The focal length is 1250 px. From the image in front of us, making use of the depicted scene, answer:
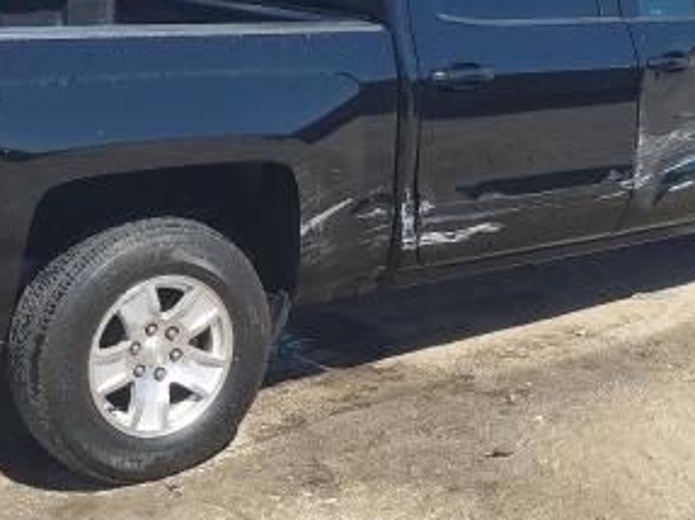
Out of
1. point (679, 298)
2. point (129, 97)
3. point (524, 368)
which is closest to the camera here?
point (129, 97)

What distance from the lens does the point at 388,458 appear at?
13.6 feet

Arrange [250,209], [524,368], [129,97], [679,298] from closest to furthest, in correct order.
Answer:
[129,97]
[250,209]
[524,368]
[679,298]

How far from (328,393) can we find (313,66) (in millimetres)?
1370

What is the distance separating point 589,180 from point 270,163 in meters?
1.47

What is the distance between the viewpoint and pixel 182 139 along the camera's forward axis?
369 cm

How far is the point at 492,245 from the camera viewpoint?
15.2 ft

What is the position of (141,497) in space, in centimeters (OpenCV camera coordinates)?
(-63, 73, 388)

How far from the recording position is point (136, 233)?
12.3 ft

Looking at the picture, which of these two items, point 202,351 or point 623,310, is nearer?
point 202,351

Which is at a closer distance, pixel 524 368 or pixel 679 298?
pixel 524 368

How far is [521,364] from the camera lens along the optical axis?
199 inches

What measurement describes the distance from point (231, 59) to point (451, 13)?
0.96 m

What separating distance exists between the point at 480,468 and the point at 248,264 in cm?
100

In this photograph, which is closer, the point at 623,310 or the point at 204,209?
the point at 204,209

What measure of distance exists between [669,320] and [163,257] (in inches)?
108

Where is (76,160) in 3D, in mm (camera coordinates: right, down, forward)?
(-774, -283, 3519)

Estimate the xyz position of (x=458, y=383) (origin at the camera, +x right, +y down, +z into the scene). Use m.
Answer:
(0.42, 0.47, 4.84)

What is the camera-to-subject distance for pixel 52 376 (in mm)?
3623

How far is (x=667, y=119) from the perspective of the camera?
5036mm

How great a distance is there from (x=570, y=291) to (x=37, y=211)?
3125 millimetres

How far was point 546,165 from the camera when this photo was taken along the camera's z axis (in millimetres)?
4655

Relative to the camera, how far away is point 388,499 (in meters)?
3.88
